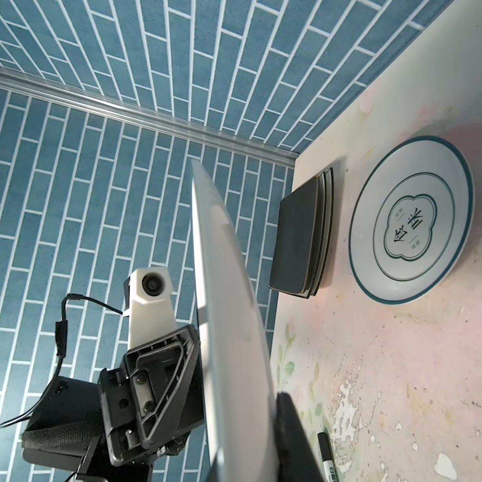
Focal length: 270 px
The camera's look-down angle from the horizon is 10°.
